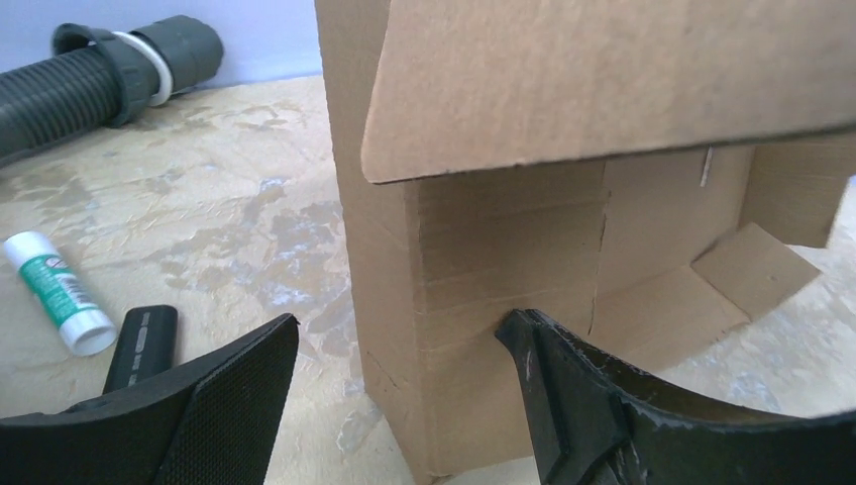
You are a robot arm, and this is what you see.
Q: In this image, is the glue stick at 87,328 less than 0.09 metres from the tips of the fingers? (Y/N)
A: N
